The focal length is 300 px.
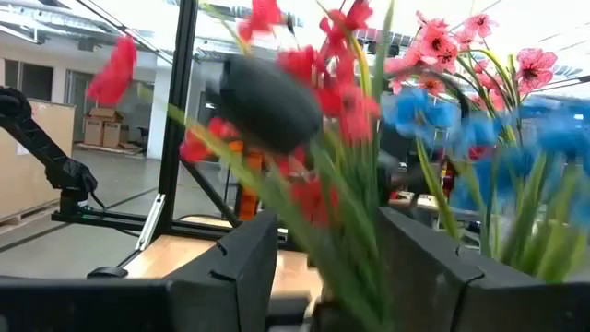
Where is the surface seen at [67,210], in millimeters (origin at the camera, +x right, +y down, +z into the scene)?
(-591, 113, 766)

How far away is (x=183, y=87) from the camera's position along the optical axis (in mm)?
756

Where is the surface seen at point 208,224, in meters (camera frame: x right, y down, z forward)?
(-0.251, 0.165, 0.859)

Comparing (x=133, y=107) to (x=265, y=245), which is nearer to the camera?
(x=265, y=245)

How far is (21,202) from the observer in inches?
97.58

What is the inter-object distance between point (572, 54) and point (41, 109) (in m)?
5.78

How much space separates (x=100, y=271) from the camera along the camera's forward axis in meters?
0.55

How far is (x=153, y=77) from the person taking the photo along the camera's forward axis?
5169mm

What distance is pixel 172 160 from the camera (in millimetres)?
769

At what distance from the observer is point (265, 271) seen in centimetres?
8.5

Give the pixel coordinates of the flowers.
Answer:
[444, 115]

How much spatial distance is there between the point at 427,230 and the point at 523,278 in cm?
2.6

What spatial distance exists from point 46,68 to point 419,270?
6.61 meters

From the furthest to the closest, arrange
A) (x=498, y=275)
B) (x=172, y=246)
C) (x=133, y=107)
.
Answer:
(x=133, y=107) → (x=172, y=246) → (x=498, y=275)

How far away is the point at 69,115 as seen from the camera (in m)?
2.97

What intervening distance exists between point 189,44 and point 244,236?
2.583ft

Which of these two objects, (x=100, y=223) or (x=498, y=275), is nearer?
(x=498, y=275)

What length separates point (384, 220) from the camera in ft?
0.31
